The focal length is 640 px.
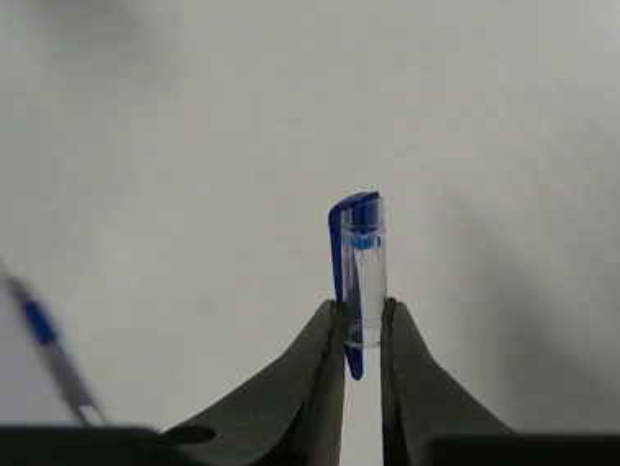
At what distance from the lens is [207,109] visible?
0.32m

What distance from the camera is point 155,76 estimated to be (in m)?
0.34

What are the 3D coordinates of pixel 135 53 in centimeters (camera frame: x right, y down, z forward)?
(-8.9, -9.2, 34.6)

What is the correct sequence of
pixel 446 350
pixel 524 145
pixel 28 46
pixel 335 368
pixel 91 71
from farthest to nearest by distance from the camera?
pixel 28 46 → pixel 91 71 → pixel 446 350 → pixel 524 145 → pixel 335 368

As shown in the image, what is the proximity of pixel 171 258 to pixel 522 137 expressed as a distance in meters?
0.20

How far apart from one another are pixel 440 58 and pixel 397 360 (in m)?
0.17

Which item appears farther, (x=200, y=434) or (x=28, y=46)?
(x=28, y=46)

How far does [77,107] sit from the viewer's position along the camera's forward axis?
37.8 cm

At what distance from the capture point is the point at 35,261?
419 mm

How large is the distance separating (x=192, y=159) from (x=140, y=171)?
40 mm

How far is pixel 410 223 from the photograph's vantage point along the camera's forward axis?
0.26 meters

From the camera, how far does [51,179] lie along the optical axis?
0.40 m

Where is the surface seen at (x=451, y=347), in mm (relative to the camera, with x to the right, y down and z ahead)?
(57, 46, 253)

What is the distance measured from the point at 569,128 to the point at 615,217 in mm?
35

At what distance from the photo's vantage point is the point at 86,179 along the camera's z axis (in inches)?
14.99

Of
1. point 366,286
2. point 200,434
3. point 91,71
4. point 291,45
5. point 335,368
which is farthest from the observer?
point 91,71

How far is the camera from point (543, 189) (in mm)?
225

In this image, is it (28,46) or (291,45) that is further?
(28,46)

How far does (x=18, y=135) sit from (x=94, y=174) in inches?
2.91

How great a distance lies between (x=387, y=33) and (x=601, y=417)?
168 mm

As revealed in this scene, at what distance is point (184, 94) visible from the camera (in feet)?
1.07

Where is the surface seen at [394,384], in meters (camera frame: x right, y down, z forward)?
(0.013, 0.022, 0.094)

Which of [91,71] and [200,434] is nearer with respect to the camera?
[200,434]
